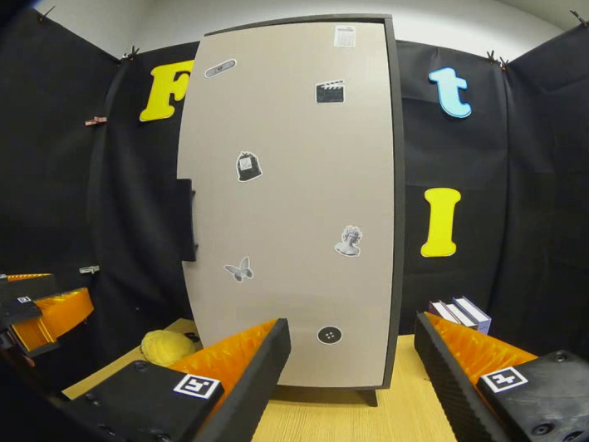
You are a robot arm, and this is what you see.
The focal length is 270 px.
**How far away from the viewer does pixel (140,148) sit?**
89.5 centimeters

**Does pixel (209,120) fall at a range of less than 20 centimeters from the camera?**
no

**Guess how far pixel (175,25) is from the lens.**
84.0 centimeters

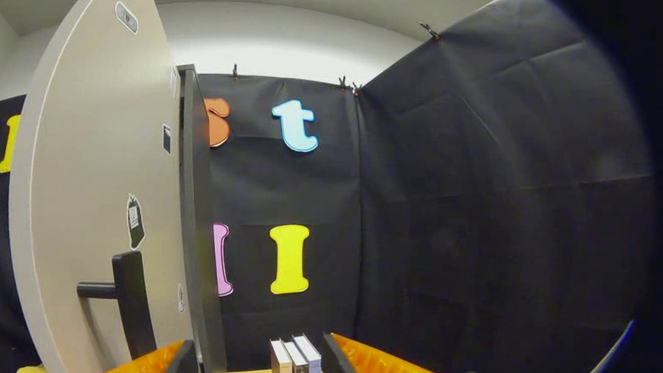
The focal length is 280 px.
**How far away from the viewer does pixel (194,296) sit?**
36.1 centimeters

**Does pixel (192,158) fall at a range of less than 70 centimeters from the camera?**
yes

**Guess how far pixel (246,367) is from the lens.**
87.1 centimeters

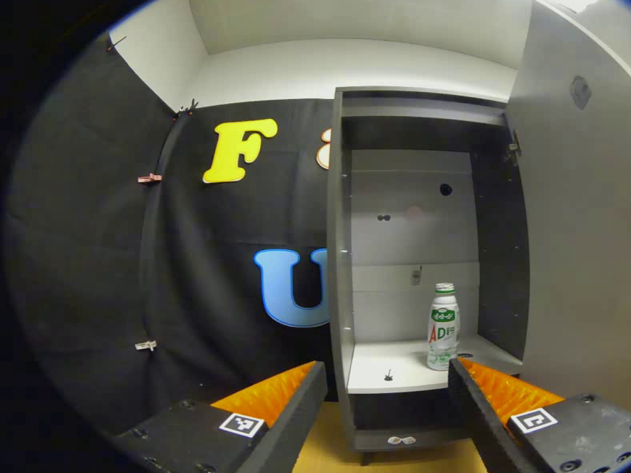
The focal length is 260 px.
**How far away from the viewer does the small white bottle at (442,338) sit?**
39.1 centimeters

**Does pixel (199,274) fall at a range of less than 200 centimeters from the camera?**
yes

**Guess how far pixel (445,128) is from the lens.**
44.5 centimeters

